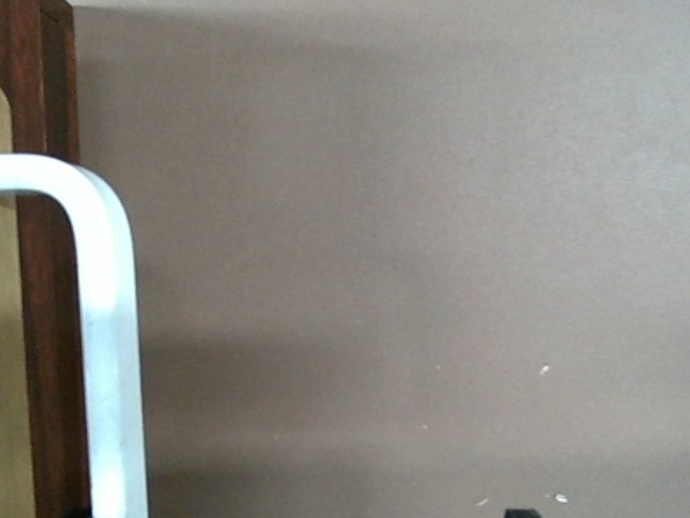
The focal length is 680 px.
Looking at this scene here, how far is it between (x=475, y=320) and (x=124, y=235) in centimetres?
17.8

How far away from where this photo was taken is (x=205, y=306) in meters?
0.29

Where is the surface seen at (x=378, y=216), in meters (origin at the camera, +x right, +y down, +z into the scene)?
(0.014, -0.018, 0.286)

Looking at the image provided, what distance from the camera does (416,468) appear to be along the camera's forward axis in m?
0.28

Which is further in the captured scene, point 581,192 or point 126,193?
point 126,193

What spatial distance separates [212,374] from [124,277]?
0.546ft

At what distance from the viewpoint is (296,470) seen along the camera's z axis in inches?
11.41

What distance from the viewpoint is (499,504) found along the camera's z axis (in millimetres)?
280

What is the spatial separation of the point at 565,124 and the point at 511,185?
3.3 centimetres

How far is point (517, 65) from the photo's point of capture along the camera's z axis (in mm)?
279

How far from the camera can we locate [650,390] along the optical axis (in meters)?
0.27

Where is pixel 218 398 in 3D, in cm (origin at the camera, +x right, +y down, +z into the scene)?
(-5.6, 6.2, 29.3)

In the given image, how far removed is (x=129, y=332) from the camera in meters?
0.14

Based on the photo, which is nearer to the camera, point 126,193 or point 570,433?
point 570,433

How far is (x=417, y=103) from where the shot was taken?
0.931 ft

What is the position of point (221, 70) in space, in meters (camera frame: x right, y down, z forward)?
(-0.053, -0.081, 0.293)

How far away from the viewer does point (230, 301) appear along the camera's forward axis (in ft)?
0.96

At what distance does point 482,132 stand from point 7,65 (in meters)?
0.18

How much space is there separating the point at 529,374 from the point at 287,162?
13.5 centimetres

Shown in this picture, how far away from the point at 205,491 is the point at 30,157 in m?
0.20
